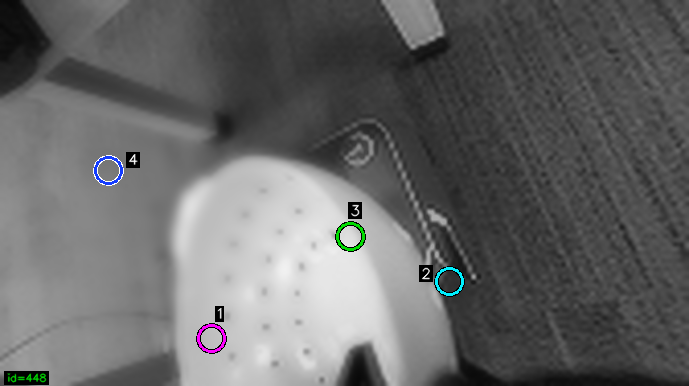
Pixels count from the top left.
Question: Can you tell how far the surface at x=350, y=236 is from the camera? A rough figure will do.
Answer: 15 cm

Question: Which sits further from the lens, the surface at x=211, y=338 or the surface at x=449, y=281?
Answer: The surface at x=449, y=281

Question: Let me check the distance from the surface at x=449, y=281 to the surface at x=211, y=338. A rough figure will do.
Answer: 42 cm

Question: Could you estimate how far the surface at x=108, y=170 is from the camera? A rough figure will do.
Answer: 158 cm

